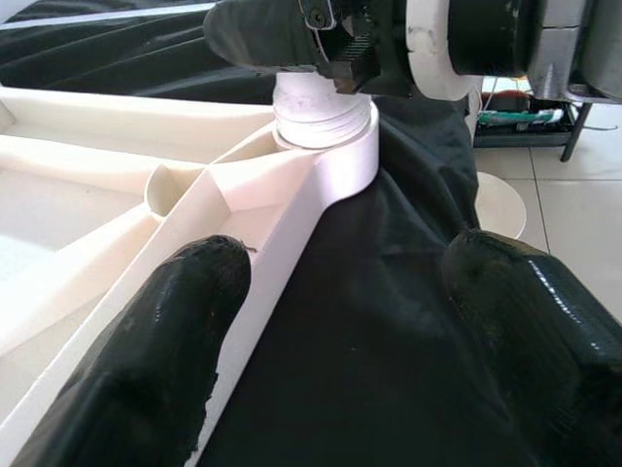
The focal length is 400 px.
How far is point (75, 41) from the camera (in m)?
0.436
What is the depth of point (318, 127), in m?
0.191
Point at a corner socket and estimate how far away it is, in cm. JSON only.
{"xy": [327, 145], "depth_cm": 19.6}
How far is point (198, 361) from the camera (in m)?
0.069
